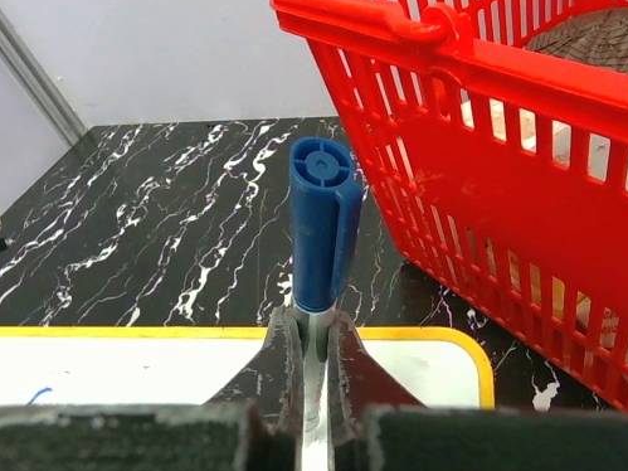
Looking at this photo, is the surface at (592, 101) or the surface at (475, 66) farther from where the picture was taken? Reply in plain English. Between the surface at (592, 101) and the surface at (475, 66), the one lying at greater depth is the surface at (475, 66).
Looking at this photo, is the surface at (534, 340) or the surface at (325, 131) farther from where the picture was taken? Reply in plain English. Between the surface at (534, 340) and the surface at (325, 131), the one lying at greater depth is the surface at (325, 131).
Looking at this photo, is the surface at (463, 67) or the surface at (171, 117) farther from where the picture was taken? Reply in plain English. Between the surface at (463, 67) and the surface at (171, 117), the one lying at greater depth is the surface at (171, 117).
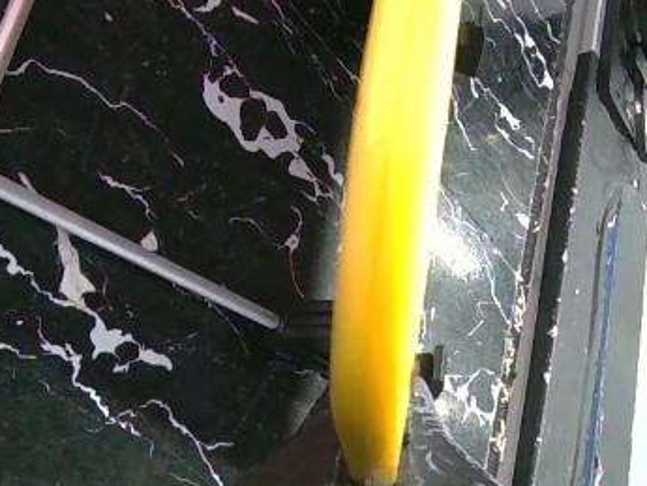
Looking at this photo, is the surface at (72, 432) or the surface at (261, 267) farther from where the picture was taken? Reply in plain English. Between the surface at (72, 432) and the surface at (261, 267), the one lying at greater depth is the surface at (261, 267).
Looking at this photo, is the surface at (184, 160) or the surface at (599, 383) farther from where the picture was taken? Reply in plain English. Between the surface at (184, 160) and the surface at (599, 383), the one lying at greater depth is the surface at (599, 383).
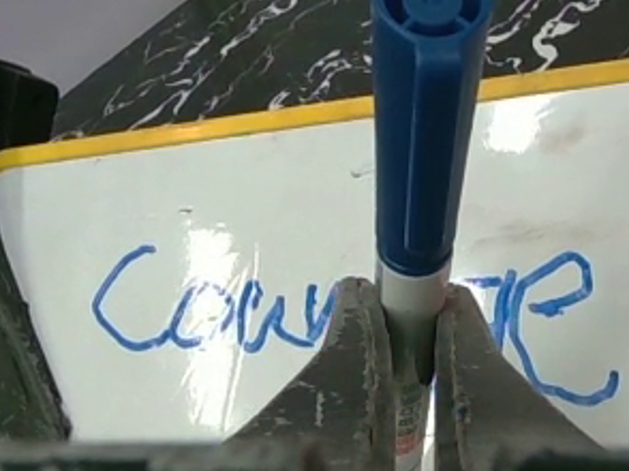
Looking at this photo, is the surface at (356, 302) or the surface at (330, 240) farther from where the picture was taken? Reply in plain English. Between the surface at (356, 302) and the surface at (330, 240), the one lying at greater depth is the surface at (330, 240).
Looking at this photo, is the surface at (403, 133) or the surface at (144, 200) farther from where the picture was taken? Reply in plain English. Between the surface at (403, 133) and the surface at (144, 200), the one lying at greater depth is the surface at (144, 200).
